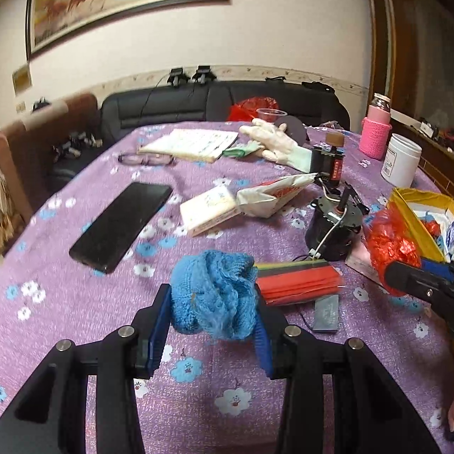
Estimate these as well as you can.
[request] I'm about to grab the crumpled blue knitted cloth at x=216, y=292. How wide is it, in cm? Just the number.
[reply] 4.2
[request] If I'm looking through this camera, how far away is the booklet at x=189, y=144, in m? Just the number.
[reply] 0.486
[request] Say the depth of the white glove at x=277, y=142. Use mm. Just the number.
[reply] 396
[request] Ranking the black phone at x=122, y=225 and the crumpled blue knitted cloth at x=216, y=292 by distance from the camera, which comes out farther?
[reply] black phone
